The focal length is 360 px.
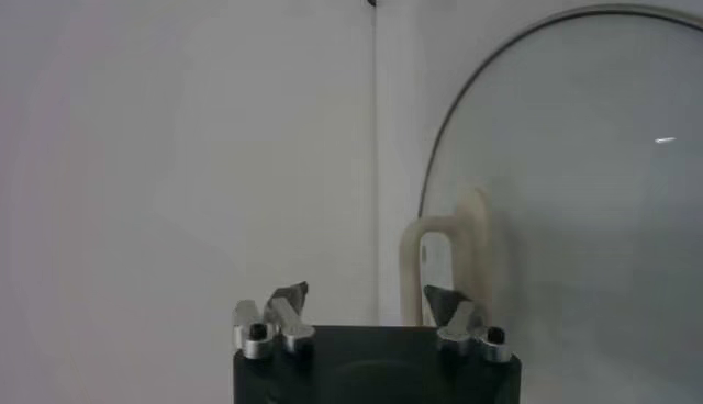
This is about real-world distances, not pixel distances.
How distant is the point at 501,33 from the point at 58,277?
54.7cm

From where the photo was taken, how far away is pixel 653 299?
13.5 centimetres

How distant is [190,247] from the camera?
476 millimetres

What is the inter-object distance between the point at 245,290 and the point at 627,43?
46.8cm

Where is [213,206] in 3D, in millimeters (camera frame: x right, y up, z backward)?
(-186, -5, -481)

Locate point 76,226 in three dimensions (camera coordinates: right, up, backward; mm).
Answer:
(-347, -29, -449)

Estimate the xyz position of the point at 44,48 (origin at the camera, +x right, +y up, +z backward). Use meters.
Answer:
(-0.379, 0.190, -0.439)

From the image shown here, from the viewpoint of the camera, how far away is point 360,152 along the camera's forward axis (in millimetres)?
518

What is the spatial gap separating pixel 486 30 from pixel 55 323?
56.9 cm

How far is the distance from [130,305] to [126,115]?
0.244 meters

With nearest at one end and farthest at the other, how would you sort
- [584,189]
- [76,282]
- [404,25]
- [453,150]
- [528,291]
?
[584,189], [528,291], [453,150], [404,25], [76,282]

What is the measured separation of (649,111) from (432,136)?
0.633ft

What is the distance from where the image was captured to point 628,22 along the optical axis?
14.2cm

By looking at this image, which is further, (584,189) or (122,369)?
(122,369)

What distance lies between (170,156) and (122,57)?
13.7cm

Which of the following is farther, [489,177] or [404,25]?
[404,25]

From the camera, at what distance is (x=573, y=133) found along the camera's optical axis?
6.66 inches

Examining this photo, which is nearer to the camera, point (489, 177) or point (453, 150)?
point (489, 177)

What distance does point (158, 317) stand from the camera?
0.469 m

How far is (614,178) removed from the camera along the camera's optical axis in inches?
5.89

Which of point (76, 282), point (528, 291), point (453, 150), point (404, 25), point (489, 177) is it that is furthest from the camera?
point (76, 282)

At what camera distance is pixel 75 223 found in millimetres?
448

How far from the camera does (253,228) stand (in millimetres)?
491
